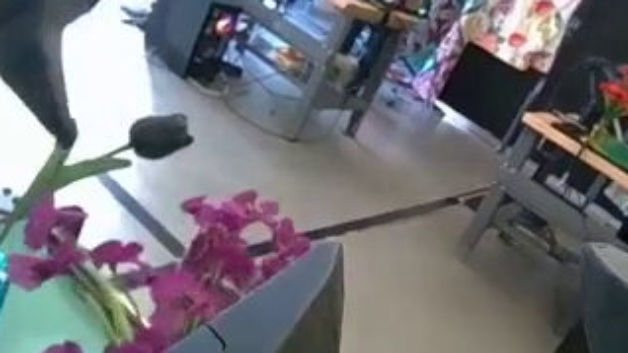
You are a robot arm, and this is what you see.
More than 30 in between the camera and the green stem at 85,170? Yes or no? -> no
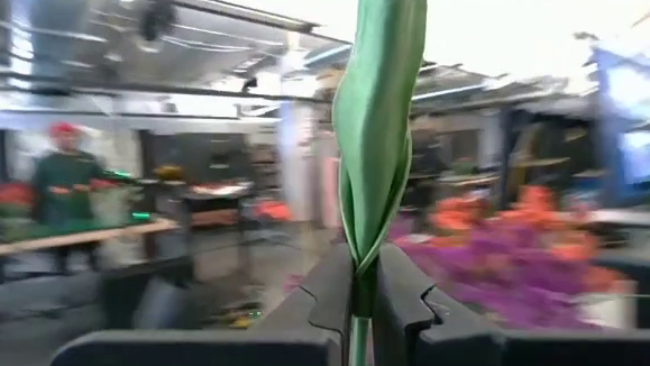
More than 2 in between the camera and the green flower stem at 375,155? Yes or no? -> yes
